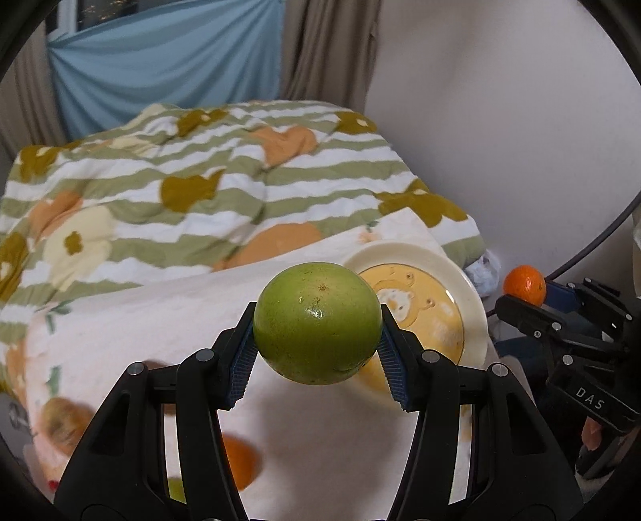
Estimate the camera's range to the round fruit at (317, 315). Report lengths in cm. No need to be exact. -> 8 centimetres
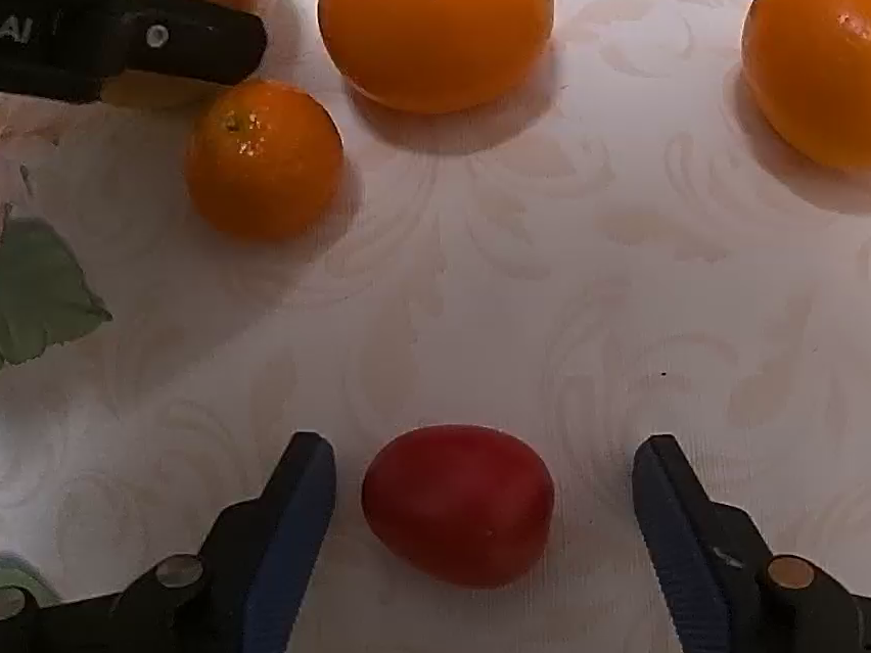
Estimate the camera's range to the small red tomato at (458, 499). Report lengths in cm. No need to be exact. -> 10 centimetres
